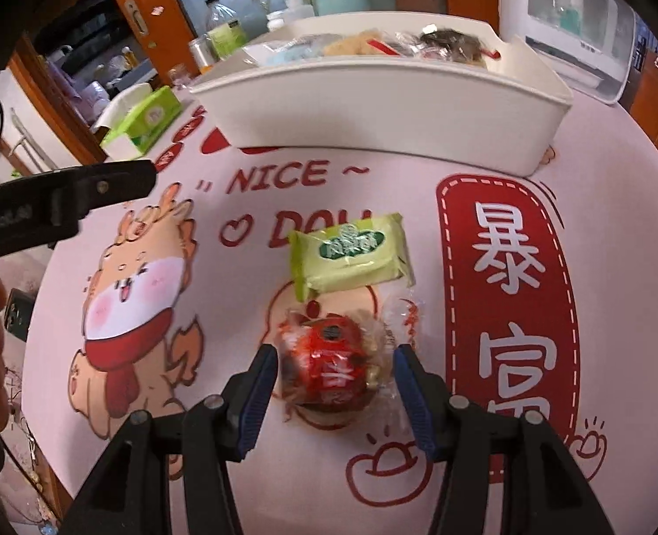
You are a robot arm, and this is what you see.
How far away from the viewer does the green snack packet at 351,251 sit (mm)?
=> 152 mm
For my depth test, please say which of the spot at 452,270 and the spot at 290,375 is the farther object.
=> the spot at 452,270
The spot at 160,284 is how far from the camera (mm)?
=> 193 mm
